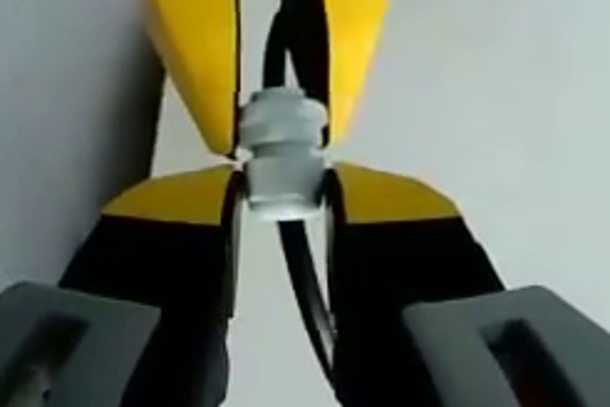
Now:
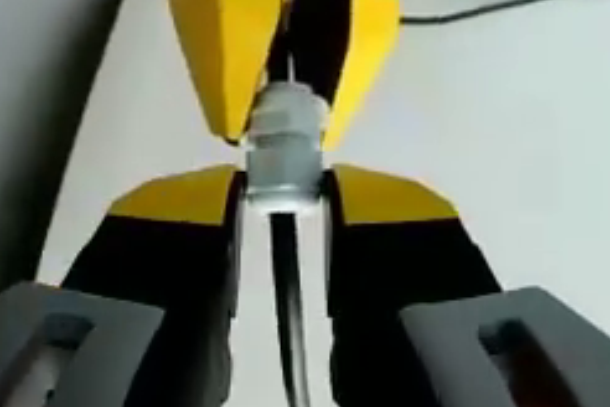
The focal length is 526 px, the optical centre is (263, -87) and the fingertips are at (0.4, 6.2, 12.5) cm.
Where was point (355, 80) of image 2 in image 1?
[347, 71]
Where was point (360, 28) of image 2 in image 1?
[339, 16]
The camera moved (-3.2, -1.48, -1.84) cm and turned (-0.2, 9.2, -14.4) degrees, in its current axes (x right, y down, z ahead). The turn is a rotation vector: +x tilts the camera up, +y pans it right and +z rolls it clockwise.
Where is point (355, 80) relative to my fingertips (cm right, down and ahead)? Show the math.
Match in image 1: (347, 71)
Lens distortion: small
With the camera's turn undone = (347, 71) rotated by (0.2, -9.2, 14.4) degrees = (221, 73)
Shift in x = 221 - 355 = -134 px
Pixels from centre = 221 - 263 = -42 px
Depth = (focal length * move right - pixels from centre * move ahead) / shift = (526 * (-3.2) - (-42) * (-1.84)) / (-134) = (-1683.2 - 77.28) / (-134) = -1760.48 / (-134) = 13.1 cm
Right of the camera ≈ 2.4 cm
Down from the camera ≈ 4.4 cm
Offset = (right, down, depth) - fingertips = (2.4, 4.4, 13.1) - (0.4, 6.2, 12.5) = (2.0, -1.8, 0.6) cm
Between the fingers? no
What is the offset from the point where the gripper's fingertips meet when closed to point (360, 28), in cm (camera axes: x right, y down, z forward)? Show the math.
Match in image 1: (339, 16)
Lens distortion: small
With the camera's turn undone = (339, 16) rotated by (0.2, -9.2, 14.4) degrees = (227, 18)
Shift in x = 227 - 360 = -133 px
Pixels from centre = 227 - 263 = -36 px
Depth = (focal length * move right - pixels from centre * move ahead) / shift = (526 * (-3.2) - (-36) * (-1.84)) / (-133) = (-1683.2 - 66.24) / (-133) = -1749.44 / (-133) = 13.2 cm
Right of the camera = (x - centre x) * depth / focal length = (360 - 263) * 13.2 / 526 = 2.4 cm
Down from the camera = (y - centre y) * depth / focal length = (28 - (-87)) * 13.2 / 526 = 2.9 cm
Offset = (right, down, depth) - fingertips = (2.4, 2.9, 13.2) - (0.4, 6.2, 12.5) = (2.0, -3.3, 0.7) cm
Between the fingers? no
